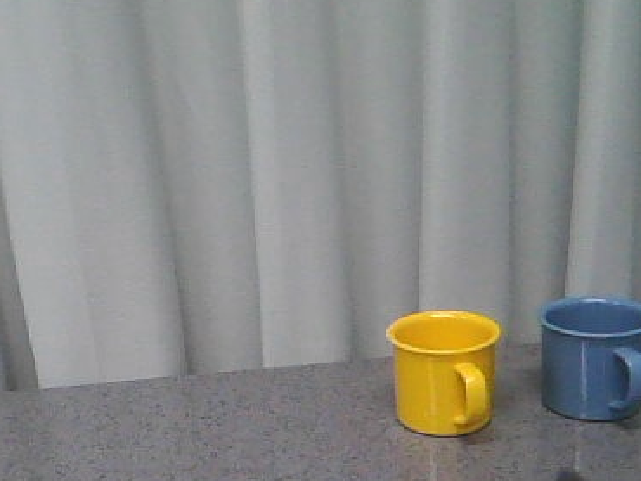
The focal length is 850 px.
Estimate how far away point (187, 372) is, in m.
0.759
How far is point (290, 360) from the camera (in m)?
0.739
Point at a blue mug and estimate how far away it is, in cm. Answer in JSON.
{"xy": [598, 379], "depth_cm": 57.9}
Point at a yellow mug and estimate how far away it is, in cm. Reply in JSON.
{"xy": [444, 350], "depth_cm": 62.2}
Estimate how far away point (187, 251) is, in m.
0.720
